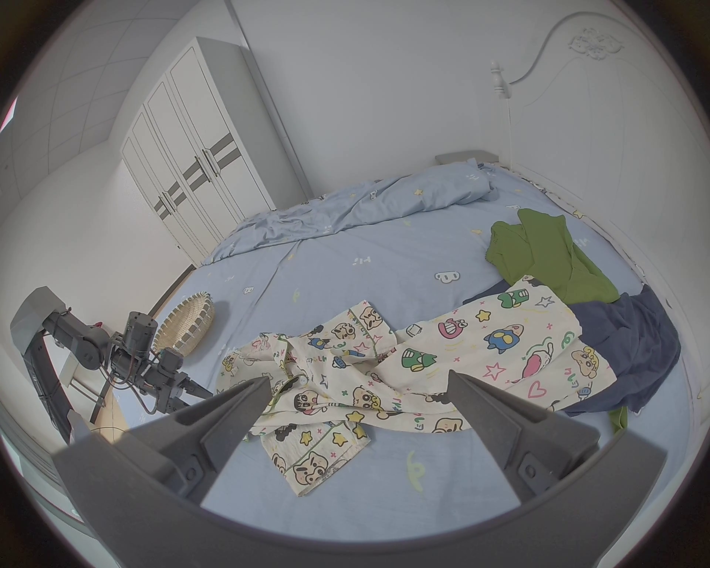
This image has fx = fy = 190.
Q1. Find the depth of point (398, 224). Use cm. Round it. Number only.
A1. 62

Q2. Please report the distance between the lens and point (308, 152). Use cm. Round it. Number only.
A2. 143

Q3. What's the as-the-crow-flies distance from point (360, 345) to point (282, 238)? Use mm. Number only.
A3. 679

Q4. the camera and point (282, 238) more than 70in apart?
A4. Nope

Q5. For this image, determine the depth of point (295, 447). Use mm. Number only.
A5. 227

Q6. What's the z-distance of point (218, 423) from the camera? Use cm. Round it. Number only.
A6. 5

